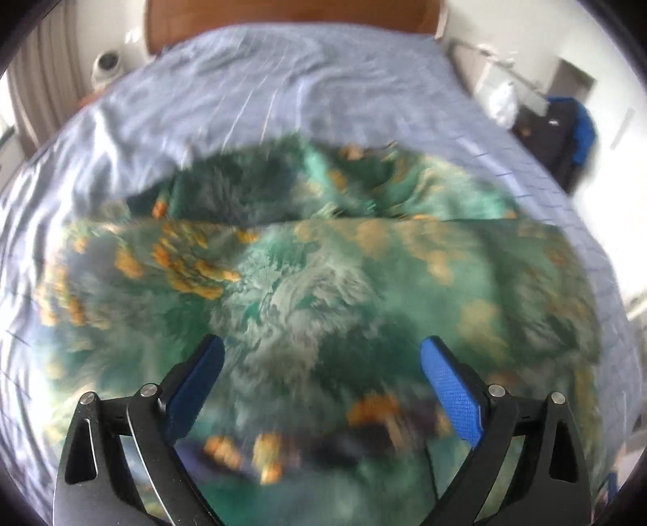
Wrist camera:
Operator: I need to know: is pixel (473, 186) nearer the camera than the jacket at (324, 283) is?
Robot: No.
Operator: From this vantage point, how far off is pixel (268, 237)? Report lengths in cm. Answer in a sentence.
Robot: In this image, the depth of pixel (268, 237) is roughly 18.4cm.
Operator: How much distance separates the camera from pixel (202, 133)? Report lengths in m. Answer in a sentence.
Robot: In this image, the depth of pixel (202, 133) is roughly 0.303m.
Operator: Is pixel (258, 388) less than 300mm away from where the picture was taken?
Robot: Yes.
